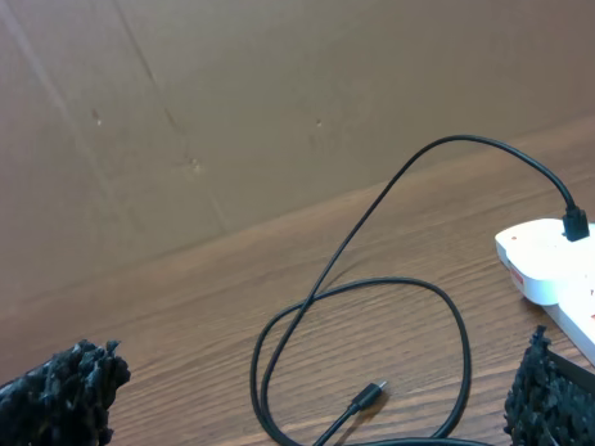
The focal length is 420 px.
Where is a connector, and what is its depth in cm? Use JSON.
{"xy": [576, 225], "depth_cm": 28.8}
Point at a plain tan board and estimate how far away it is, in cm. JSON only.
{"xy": [319, 75], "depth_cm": 56.9}
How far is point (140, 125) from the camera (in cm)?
59.1
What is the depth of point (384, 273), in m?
0.431
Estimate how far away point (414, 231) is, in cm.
47.8
